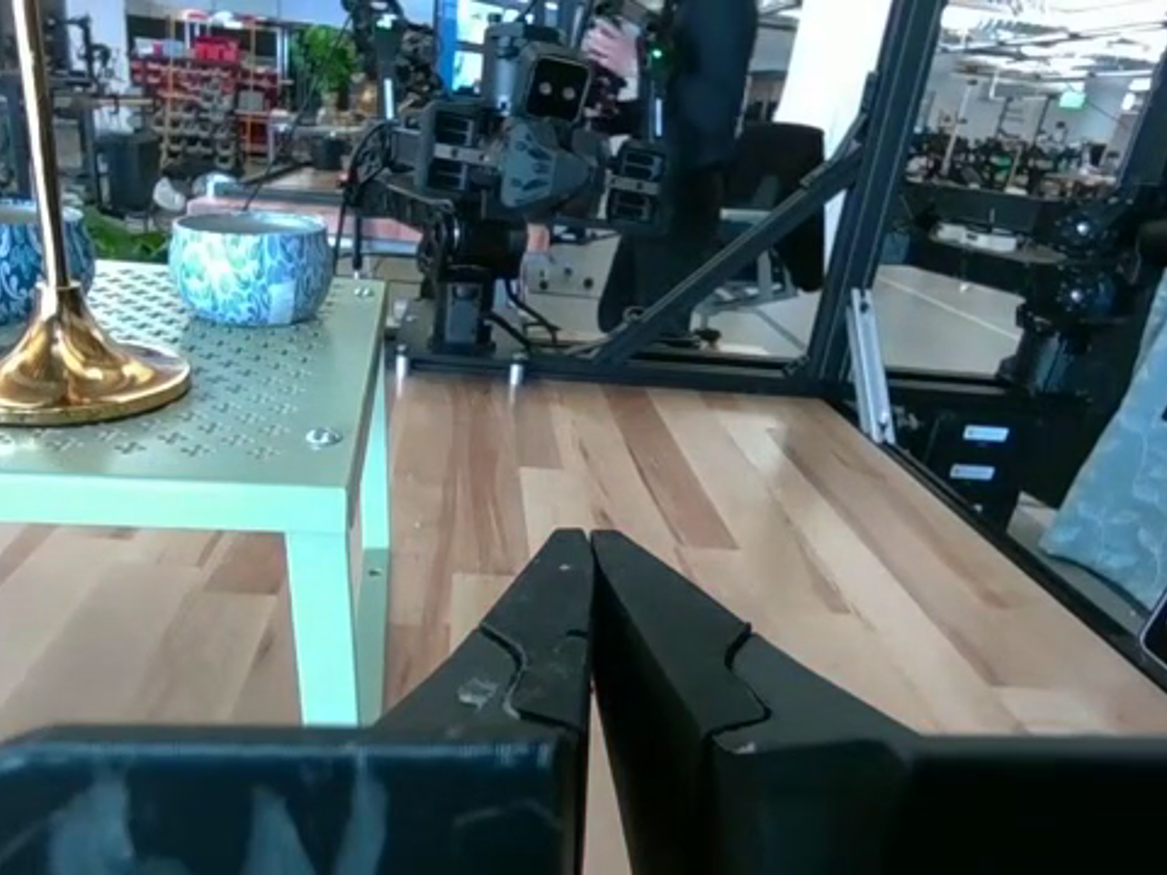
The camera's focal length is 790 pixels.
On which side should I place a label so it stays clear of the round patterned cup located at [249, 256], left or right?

right

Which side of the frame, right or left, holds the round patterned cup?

left

